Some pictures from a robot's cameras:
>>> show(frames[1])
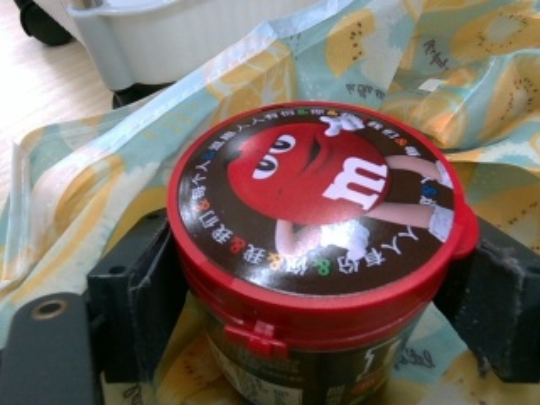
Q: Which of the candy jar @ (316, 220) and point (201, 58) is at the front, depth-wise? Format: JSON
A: {"estimate": "candy jar @ (316, 220)"}
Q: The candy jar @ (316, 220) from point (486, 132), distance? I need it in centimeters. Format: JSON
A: {"estimate_cm": 14.3}
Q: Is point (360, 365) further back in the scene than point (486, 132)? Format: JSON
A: {"estimate": false}
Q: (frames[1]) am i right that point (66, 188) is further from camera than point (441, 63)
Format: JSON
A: {"estimate": false}
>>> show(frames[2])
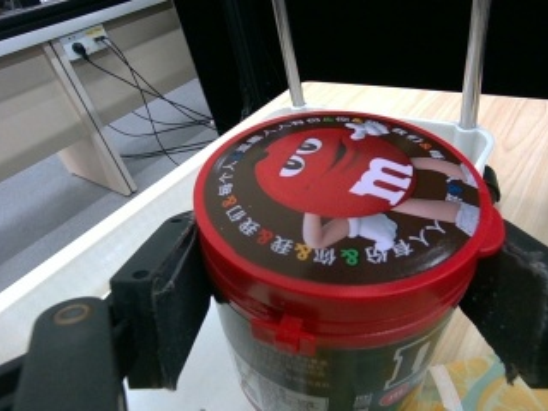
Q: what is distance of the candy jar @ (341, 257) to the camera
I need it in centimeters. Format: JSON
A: {"estimate_cm": 6.6}
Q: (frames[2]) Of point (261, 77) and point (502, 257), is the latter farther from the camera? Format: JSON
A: {"estimate": false}
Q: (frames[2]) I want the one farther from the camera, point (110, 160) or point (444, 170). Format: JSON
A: {"estimate": "point (110, 160)"}
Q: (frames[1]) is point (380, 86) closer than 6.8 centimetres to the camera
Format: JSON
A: {"estimate": false}
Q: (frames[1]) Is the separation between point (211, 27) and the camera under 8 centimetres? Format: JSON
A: {"estimate": false}
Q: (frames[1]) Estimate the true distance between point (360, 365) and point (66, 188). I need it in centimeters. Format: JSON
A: {"estimate_cm": 10.1}
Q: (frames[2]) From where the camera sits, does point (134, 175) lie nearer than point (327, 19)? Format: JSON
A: {"estimate": false}
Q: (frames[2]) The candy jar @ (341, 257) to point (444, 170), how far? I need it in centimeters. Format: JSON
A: {"estimate_cm": 3.7}
